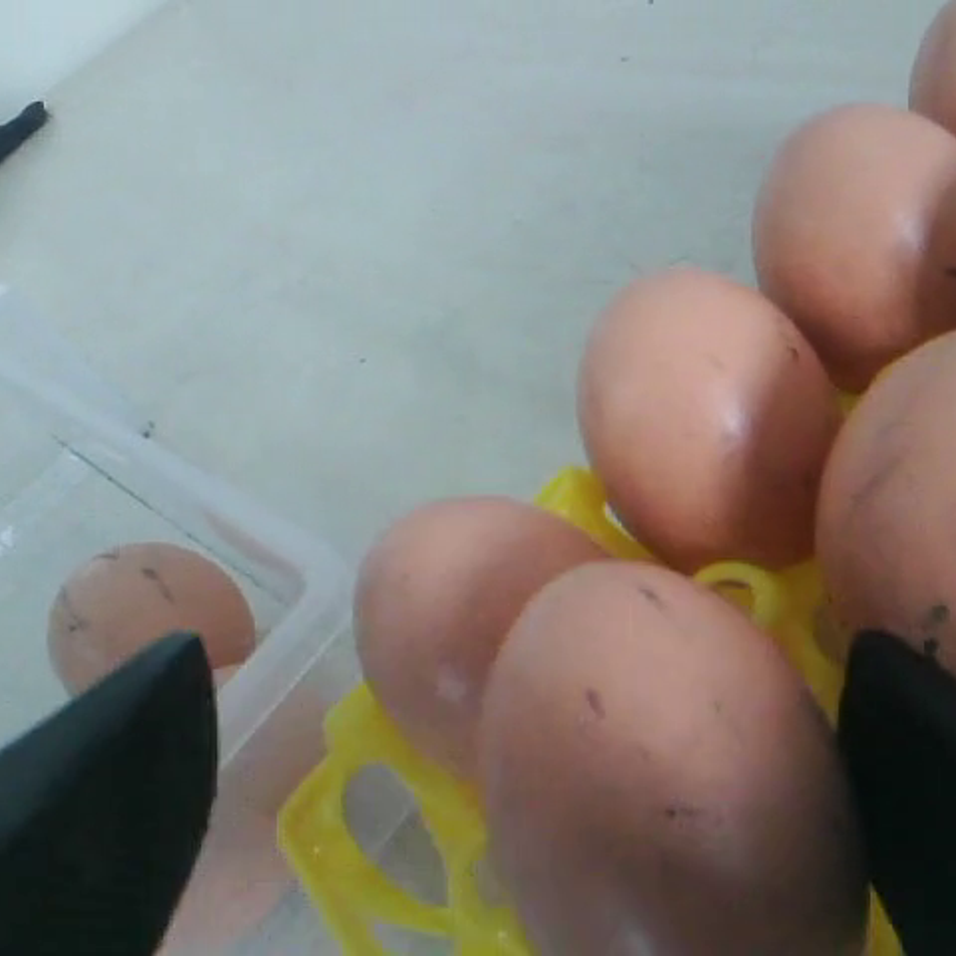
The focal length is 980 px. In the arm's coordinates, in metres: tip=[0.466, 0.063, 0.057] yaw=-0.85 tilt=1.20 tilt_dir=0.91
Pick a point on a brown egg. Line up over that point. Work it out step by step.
Brown egg: pixel (672, 767)
Going straight down, the gripper lands at: (711, 907)
Offset right in the picture ≈ 0.020 m (measured in the arm's xy plane; from this camera angle, the point appears left of the landing spot)
Offset up in the picture ≈ -0.019 m (measured in the arm's xy plane; from this camera angle, the point appears above the landing spot)
Picture right, in the arm's axes = (cos(yaw), sin(yaw)) = (cos(-0.85), sin(-0.85)) = (0.660, -0.751)
Picture up, in the arm's axes = (-sin(yaw), cos(yaw)) = (0.751, 0.660)
Move = offset right × picture right + offset up × picture up = 0.020 × (0.660, -0.751) + (-0.019) × (0.751, 0.660) = (-0.001, -0.028) m
New position = tip + move = (0.466, 0.063) + (-0.001, -0.028) = (0.465, 0.035) m
Distance to move = √((-0.001)² + (-0.028)²) = 0.028 m
Lined up to begin with (within 0.02 m)? 0.028 ≥ 0.02, so no
